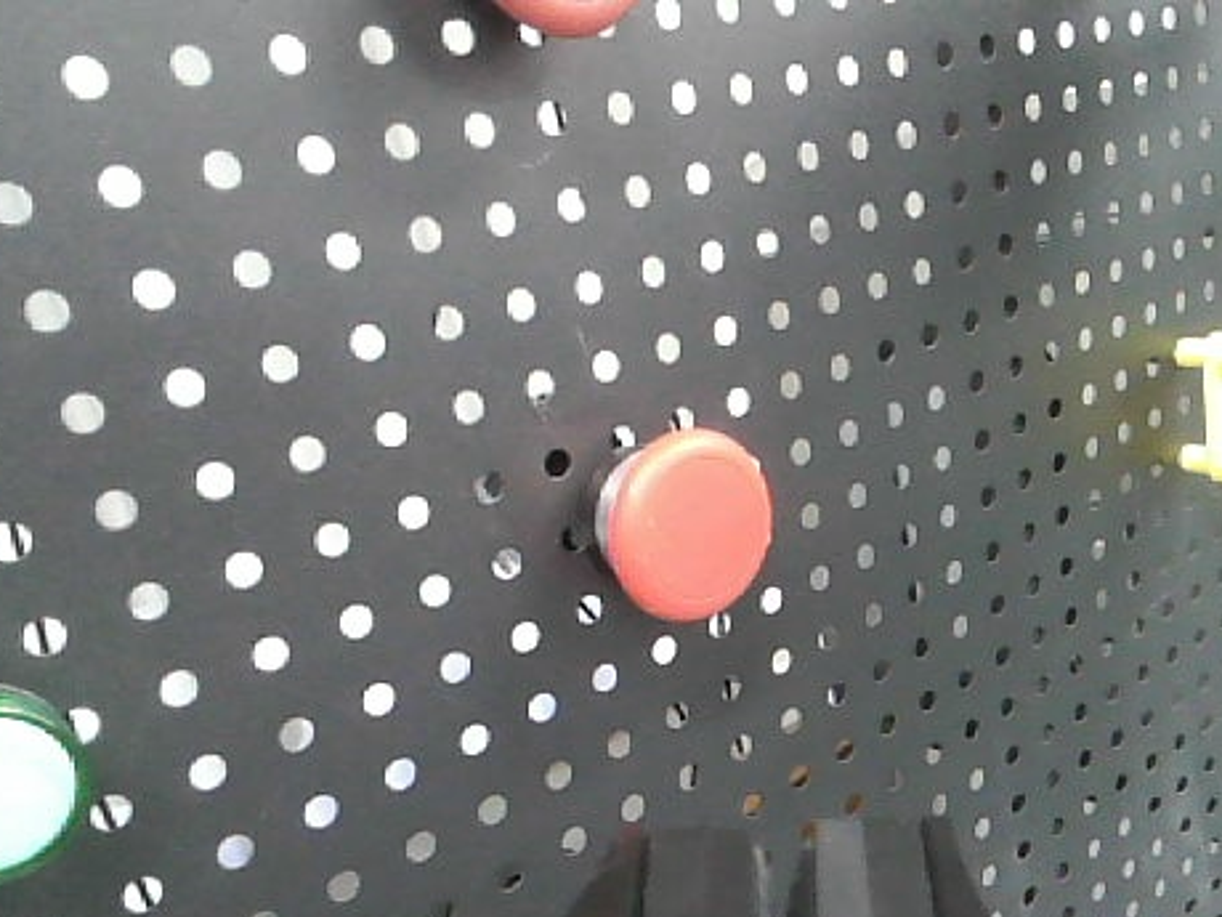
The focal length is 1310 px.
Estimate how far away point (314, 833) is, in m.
0.247
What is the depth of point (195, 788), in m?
0.232
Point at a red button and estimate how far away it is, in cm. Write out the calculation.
Pixel: (684, 506)
Edge pixels: (615, 570), (764, 478)
Size in pixels = sqrt((764 - 615)^2 + (570 - 478)^2) = 175 px
Real size: about 3.5 cm
Distance = focal length * real size / size in pixels = 1310 * 3.5 / 175 = 26.2 cm
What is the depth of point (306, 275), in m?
0.233
